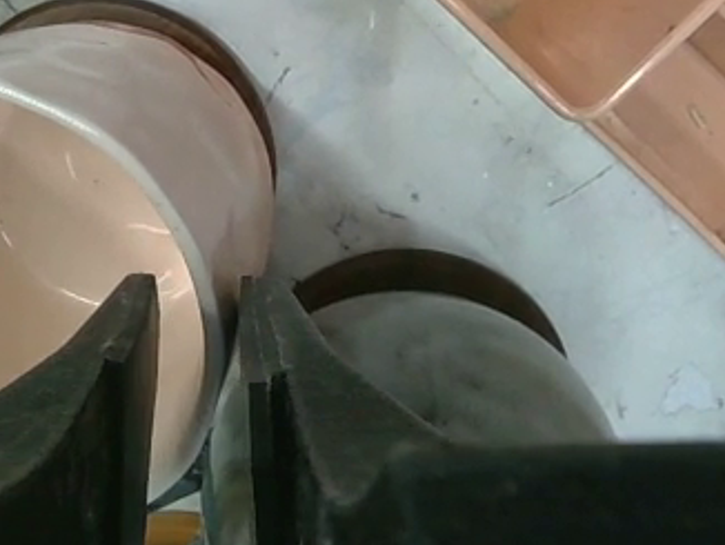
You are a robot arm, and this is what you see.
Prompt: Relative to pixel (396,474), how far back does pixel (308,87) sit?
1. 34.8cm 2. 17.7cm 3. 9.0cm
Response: 2

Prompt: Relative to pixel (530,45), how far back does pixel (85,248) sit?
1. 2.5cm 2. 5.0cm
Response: 2

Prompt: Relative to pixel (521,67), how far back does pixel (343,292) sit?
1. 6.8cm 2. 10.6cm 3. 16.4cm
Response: 2

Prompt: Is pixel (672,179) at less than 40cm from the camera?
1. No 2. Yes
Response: 2

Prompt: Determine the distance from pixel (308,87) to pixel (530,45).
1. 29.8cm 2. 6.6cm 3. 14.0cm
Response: 2

